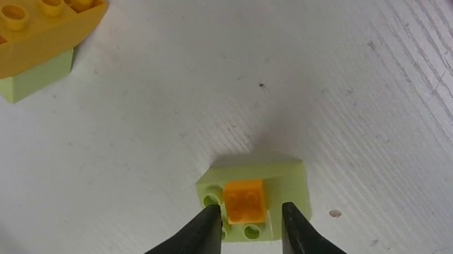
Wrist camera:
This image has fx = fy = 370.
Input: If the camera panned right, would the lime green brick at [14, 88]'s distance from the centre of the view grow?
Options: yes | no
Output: yes
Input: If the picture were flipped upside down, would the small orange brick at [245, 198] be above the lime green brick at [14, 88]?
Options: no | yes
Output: yes
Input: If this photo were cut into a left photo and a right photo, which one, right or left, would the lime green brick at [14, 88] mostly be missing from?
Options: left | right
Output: right
